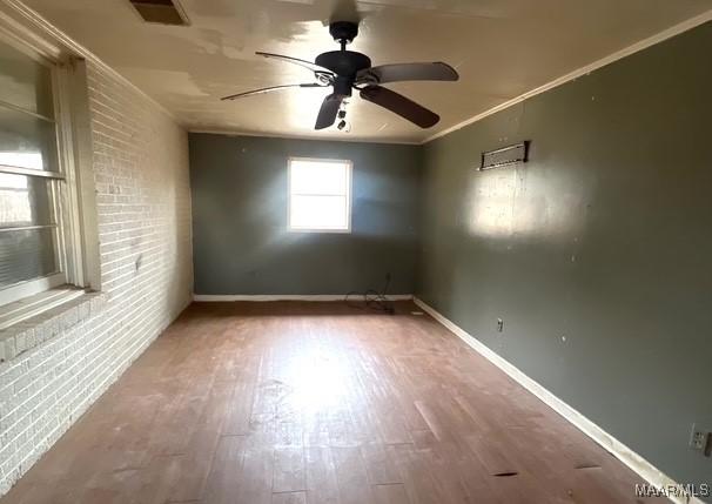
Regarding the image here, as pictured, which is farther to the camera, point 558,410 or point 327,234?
point 327,234

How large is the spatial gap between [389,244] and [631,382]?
3.59 m

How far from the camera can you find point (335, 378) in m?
2.95

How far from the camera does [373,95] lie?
6.80 ft

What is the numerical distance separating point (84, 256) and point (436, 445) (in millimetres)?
2502

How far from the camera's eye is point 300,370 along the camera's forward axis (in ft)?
10.1

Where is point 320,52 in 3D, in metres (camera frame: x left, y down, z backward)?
(0.21, -1.18, -2.24)

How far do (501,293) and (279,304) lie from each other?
115 inches

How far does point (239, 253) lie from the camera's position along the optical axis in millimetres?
5102

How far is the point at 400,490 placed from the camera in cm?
180

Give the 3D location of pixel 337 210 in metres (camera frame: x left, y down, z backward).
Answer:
(0.26, -0.58, -5.36)

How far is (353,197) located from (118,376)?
340cm

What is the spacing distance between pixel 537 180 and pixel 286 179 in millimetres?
3241

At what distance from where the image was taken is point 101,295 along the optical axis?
2.49 metres

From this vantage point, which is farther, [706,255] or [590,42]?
[590,42]

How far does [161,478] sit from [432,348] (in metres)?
2.47

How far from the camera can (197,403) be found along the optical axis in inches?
99.0

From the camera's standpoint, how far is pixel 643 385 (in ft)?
6.47

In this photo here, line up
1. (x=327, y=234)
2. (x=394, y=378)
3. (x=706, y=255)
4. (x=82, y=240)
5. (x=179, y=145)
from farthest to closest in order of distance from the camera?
(x=327, y=234) > (x=179, y=145) > (x=394, y=378) > (x=82, y=240) > (x=706, y=255)

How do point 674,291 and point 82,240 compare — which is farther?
point 82,240

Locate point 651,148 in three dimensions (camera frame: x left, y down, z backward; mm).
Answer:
(-1492, -522, -1925)

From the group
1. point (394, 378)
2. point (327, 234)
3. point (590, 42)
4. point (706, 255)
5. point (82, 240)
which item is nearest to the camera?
point (706, 255)

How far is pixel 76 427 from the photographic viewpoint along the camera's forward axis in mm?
2213
